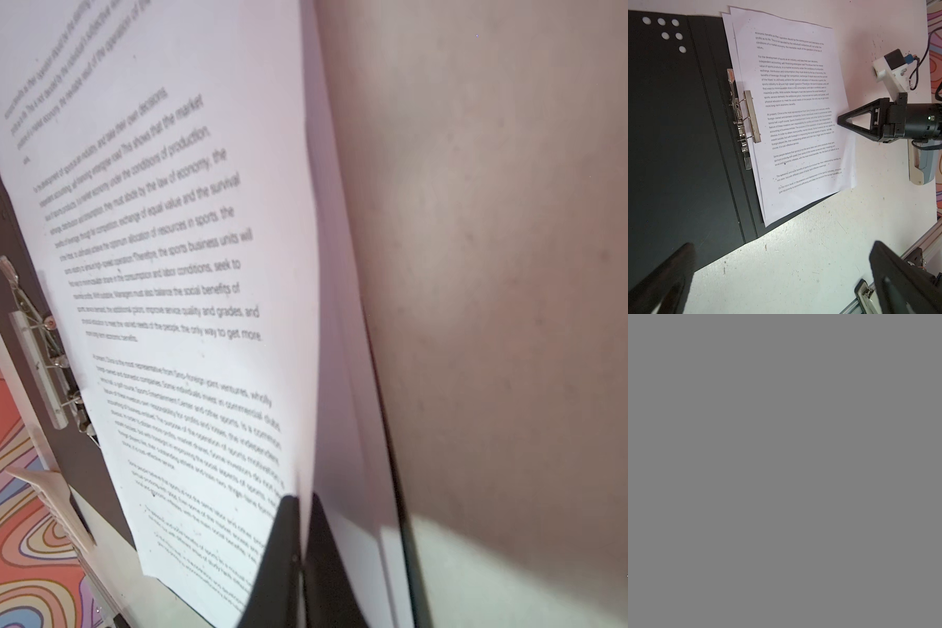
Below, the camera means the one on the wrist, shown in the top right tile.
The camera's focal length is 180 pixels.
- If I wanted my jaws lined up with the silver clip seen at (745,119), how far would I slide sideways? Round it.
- Should be 0.05 m to the left.
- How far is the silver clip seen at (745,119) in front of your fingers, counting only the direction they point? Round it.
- Approximately 0.20 m.
